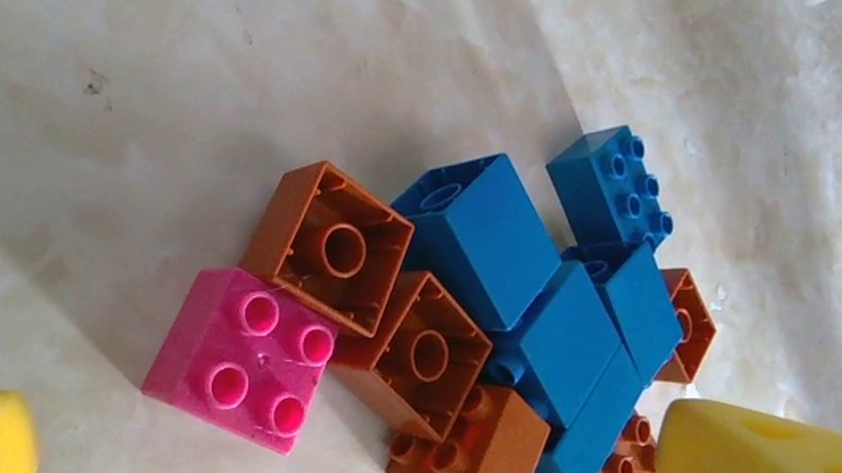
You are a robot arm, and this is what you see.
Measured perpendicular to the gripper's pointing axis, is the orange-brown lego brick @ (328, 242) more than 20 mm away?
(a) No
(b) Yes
a
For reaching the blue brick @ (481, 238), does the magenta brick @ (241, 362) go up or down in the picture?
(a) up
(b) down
a
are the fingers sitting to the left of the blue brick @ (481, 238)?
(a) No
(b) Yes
b
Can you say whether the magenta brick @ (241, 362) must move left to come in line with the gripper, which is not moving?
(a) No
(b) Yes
a
